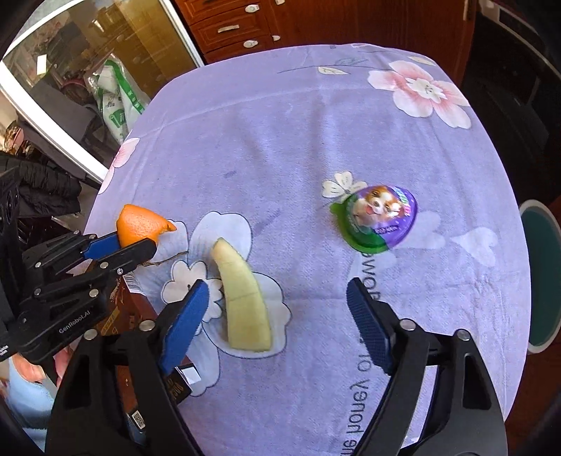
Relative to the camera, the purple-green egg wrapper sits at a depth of 13.3 centimeters.
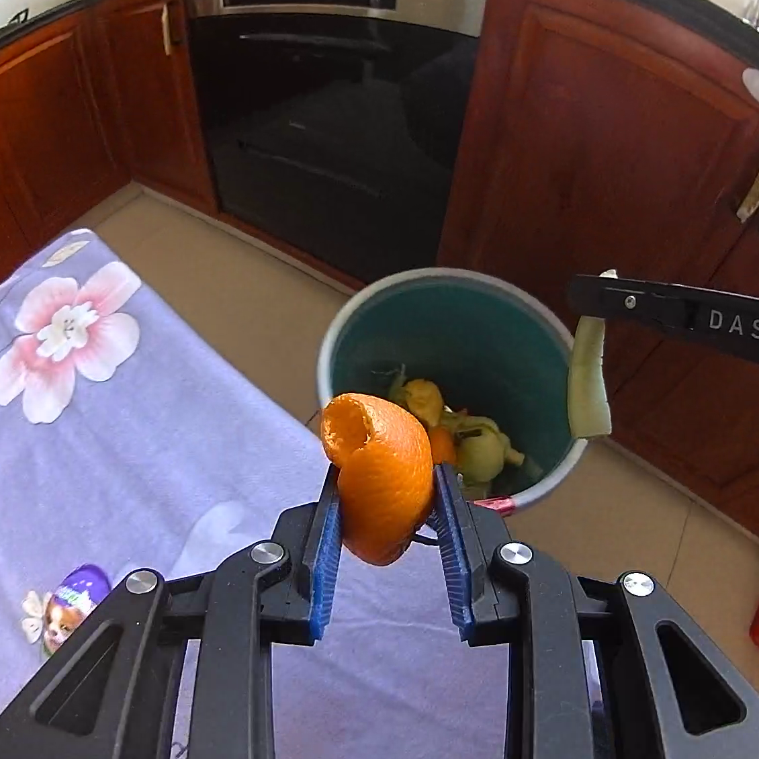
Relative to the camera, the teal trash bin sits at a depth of 37.8 centimeters.
